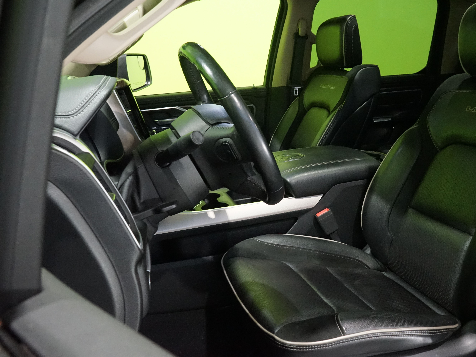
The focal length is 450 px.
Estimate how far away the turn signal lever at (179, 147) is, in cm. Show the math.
Endpoints: (156, 163), (202, 134)
Actual size ≈ 9.8 cm
Size in pixels = √((202 - 156)² + (163 - 134)²) = 54 px
Depth = focal length × actual size / size in pixels = 450 × 9.8 / 54 = 81.7 cm
